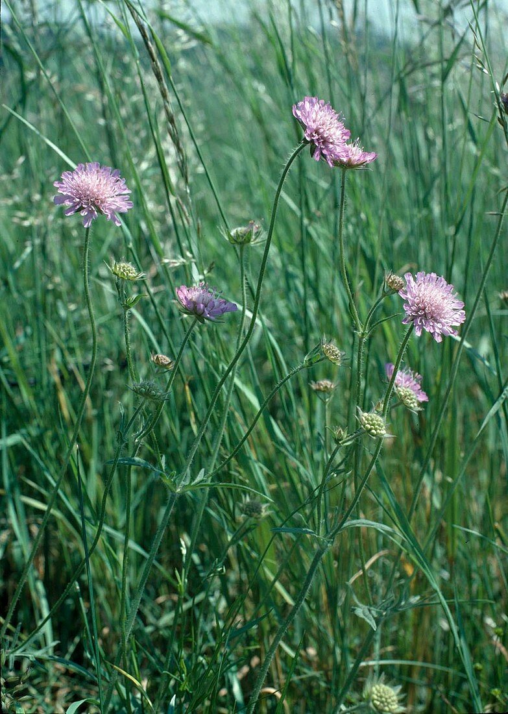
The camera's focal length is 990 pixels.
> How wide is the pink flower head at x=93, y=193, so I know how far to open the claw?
3.2 cm
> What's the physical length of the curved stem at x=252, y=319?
13.3 cm
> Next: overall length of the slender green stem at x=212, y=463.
19.5 cm
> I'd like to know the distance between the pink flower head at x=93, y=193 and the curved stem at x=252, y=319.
8.5 cm
